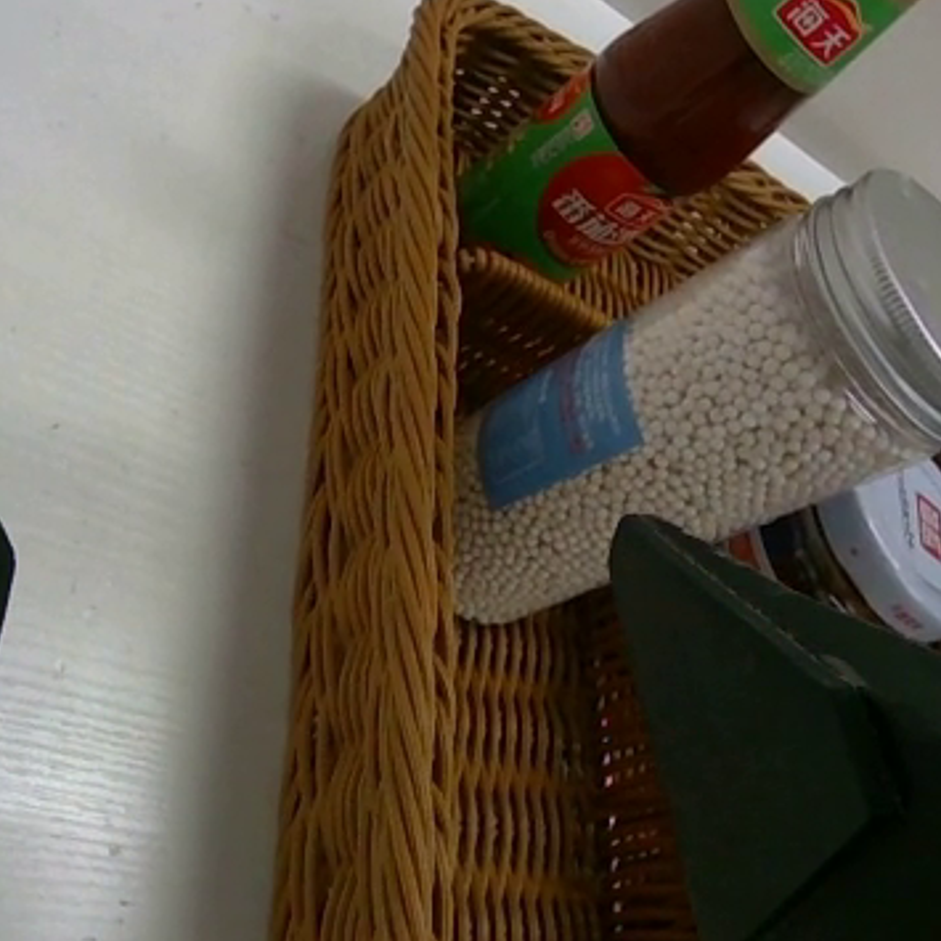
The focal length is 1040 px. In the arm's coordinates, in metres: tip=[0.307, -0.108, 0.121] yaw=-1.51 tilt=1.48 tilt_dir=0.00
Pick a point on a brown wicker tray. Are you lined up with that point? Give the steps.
Brown wicker tray: pixel (478, 876)
Spot straight below the gripper: (30, 728)
Gap right in the picture ≈ 0.118 m
Gap up in the picture ≈ -0.020 m
Picture right, in the arm's axes = (cos(yaw), sin(yaw)) = (cos(-1.51), sin(-1.51)) = (0.061, -0.998)
Picture up, in the arm's axes = (-sin(yaw), cos(yaw)) = (0.998, 0.061)
Move = gap right × picture right + gap up × picture up = 0.118 × (0.061, -0.998) + (-0.020) × (0.998, 0.061) = (-0.013, -0.119) m
New position = tip + move = (0.307, -0.108) + (-0.013, -0.119) = (0.294, -0.227) m
Length of the move = √((-0.013)² + (-0.119)²) = 0.120 m
Lined up (within 0.02 m)? 0.120 ≥ 0.02, so no
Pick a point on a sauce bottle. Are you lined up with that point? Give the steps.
Sauce bottle: pixel (679, 99)
Spot straight below the gripper: (30, 728)
Gap right in the picture ≈ 0.113 m
Gap up in the picture ≈ 0.163 m
Picture right, in the arm's axes = (cos(yaw), sin(yaw)) = (cos(-1.51), sin(-1.51)) = (0.061, -0.998)
Picture up, in the arm's axes = (-sin(yaw), cos(yaw)) = (0.998, 0.061)
Move = gap right × picture right + gap up × picture up = 0.113 × (0.061, -0.998) + 0.163 × (0.998, 0.061) = (0.170, -0.103) m
New position = tip + move = (0.307, -0.108) + (0.170, -0.103) = (0.477, -0.211) m
Length of the move = √(0.170² + (-0.103)²) = 0.199 m
Lined up (within 0.02 m)? 0.199 ≥ 0.02, so no
